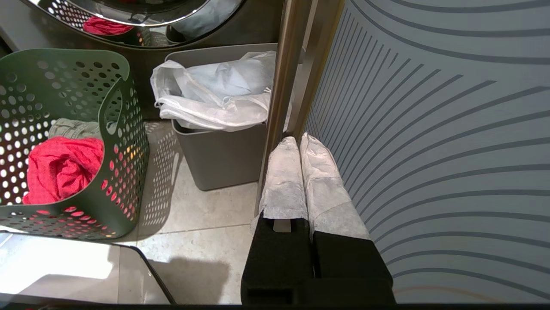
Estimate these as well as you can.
> From the camera, how far is the sliding door at pixel (x=429, y=128) (m)?
It's about 0.217 metres away.
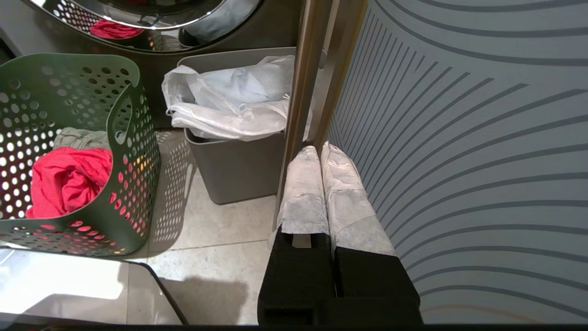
> From the camera, how far is the grey bin at pixel (x=234, y=170) (m)?
It's about 0.660 metres away.
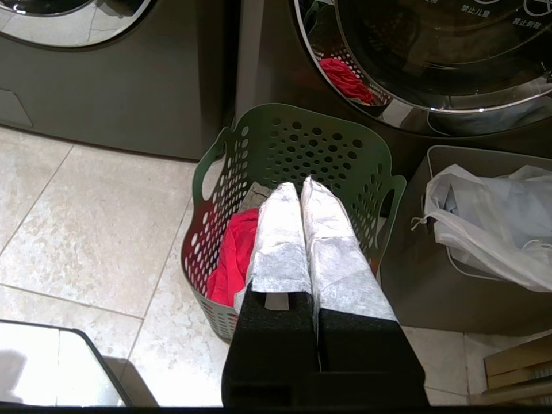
> From the camera, how far is the basket at pixel (x=302, y=144) (m)?
It's about 0.720 metres away.
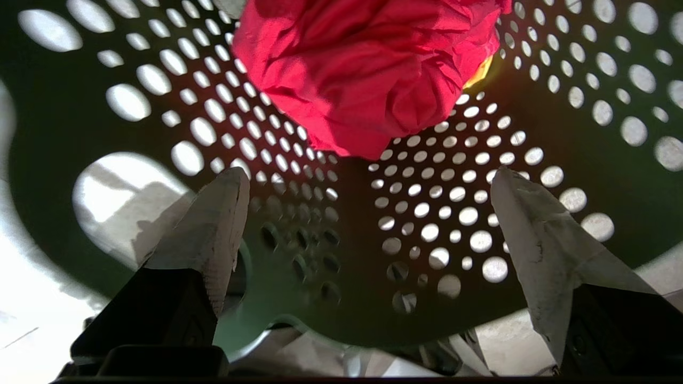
> From the camera, how far is pixel (x=575, y=191) (m)?
It's about 0.265 metres away.
